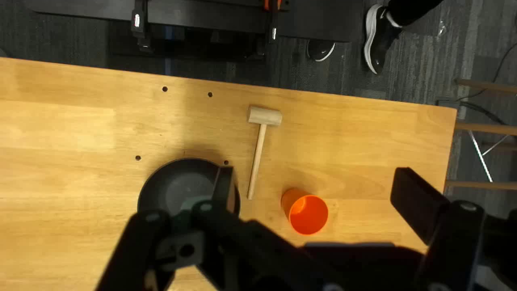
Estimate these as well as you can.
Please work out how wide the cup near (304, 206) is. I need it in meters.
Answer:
The cup near (304, 206) has a width of 0.083 m.
